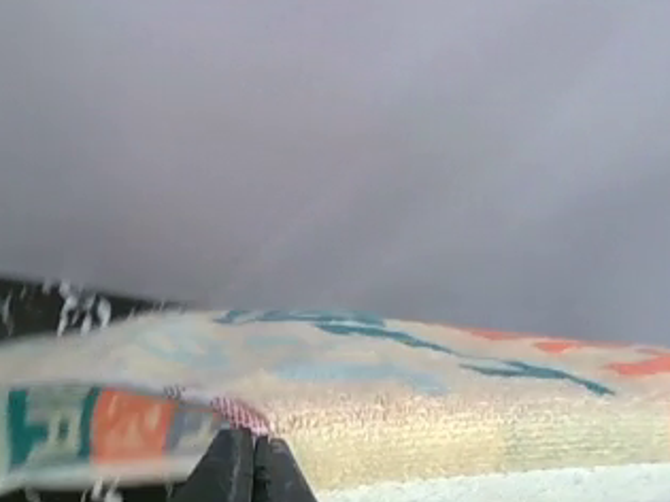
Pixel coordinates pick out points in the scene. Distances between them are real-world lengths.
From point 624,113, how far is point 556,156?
0.169 ft

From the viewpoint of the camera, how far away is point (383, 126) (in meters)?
0.54

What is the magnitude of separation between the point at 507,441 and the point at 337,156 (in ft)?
1.25

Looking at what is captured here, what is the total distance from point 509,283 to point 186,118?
361 millimetres

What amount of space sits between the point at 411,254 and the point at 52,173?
0.956 feet

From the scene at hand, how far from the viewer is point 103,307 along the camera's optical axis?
63.1 cm

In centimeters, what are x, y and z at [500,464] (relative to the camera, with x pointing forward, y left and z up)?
(19.3, -3.9, -5.0)

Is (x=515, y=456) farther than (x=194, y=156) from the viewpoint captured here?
No

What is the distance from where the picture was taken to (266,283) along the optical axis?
2.232ft

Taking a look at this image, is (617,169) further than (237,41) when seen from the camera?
Yes

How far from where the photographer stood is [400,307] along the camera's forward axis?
75.0cm

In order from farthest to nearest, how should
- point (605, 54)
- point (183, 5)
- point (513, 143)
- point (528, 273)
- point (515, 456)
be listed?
point (528, 273) > point (513, 143) > point (605, 54) > point (183, 5) > point (515, 456)

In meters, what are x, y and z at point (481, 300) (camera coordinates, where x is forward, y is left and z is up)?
(0.768, -0.132, -0.047)

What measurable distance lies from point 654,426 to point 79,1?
1.107 feet

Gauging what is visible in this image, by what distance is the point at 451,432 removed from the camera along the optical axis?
0.614 feet

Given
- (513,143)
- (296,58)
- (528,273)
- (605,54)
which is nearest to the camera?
(296,58)

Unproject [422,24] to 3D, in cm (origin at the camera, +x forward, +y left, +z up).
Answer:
(47.8, -4.7, 12.3)

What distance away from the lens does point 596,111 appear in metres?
0.57

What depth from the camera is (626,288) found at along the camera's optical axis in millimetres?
790

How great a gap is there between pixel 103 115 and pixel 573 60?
0.28m

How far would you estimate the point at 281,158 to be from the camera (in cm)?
55.2

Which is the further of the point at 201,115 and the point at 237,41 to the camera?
the point at 201,115

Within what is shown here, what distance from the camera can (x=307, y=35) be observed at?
46.9 centimetres
